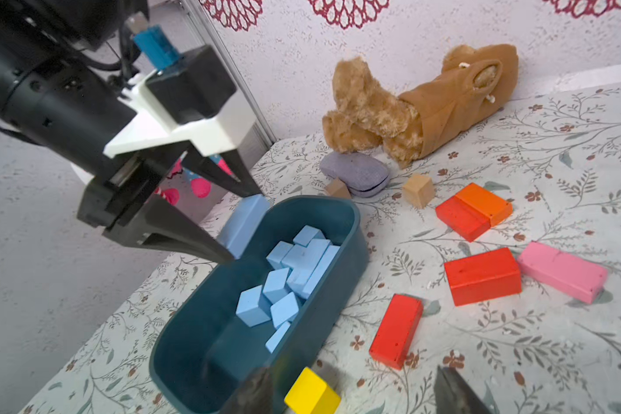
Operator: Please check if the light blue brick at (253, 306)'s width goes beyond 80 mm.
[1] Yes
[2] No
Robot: 2
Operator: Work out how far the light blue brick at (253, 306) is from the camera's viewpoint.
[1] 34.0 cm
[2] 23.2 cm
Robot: 1
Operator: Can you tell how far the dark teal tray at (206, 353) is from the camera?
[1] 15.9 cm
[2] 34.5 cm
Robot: 2
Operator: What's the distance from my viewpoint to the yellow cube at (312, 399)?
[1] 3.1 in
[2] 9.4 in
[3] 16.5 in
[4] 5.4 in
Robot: 2
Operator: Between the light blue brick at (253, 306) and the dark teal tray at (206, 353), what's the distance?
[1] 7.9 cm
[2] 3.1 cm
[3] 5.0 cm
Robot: 1
